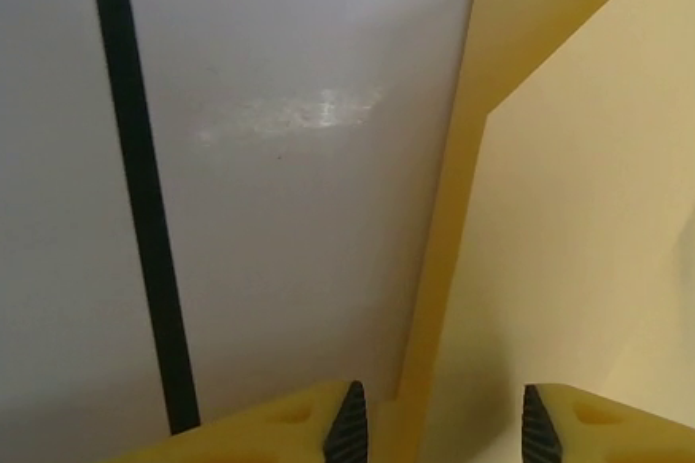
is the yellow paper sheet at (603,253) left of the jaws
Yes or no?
no
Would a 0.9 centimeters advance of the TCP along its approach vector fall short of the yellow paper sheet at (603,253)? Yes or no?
yes
